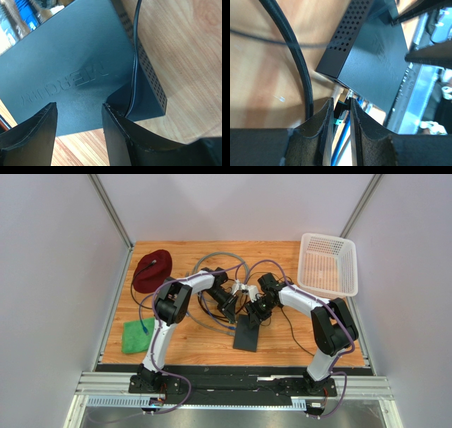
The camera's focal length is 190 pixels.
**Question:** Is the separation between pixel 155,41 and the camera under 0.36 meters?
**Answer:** yes

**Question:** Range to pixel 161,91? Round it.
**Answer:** 0.15 meters

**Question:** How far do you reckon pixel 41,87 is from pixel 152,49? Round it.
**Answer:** 0.10 meters

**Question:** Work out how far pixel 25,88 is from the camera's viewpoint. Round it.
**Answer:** 0.17 meters

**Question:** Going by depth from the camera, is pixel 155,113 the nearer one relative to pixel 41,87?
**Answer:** yes

